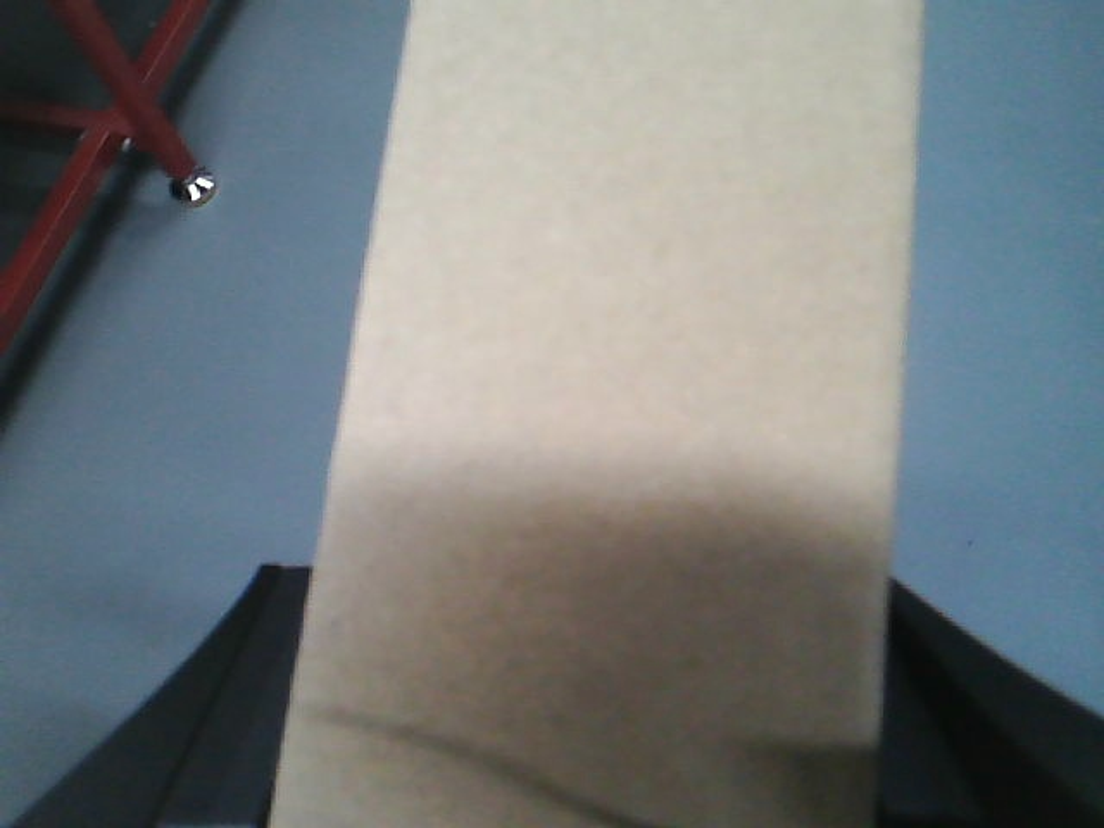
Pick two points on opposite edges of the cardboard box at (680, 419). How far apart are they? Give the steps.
True size ≈ 5.8 cm
Opposite edges: (344, 398), (897, 433)
Apparent size = √((897 - 344)² + (433 - 398)²) = 554 px
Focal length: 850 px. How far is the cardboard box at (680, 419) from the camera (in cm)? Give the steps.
Distance = focal length · true size / apparent size = 850 · 5.8 / 554 = 8.9 cm
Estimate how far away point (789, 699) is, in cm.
8.3
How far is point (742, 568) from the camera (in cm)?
8.4
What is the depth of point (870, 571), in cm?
8.4
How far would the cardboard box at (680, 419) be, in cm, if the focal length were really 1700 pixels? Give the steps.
Distance = focal length · true size / apparent size = 1700 · 5.8 / 554 = 17.8 cm
